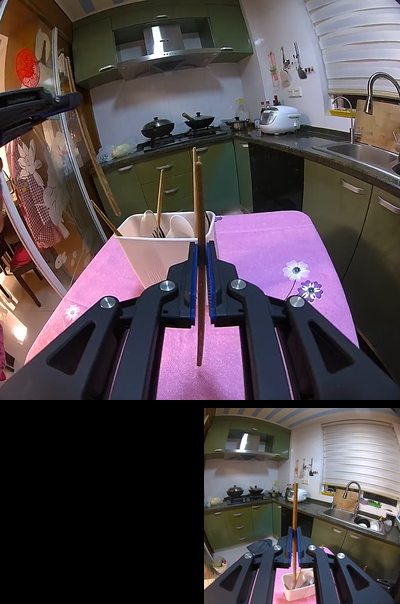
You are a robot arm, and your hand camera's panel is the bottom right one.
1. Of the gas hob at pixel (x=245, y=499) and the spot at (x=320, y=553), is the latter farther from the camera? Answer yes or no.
No
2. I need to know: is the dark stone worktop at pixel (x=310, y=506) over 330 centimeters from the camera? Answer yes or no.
No
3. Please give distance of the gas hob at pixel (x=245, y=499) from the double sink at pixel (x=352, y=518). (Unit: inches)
Around 63.0 inches
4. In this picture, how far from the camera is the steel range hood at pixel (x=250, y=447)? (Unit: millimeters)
Around 1231 millimeters
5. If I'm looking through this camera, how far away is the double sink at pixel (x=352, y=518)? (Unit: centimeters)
Around 97.0 centimeters
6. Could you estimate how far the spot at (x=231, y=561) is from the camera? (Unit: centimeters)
Around 89.9 centimeters
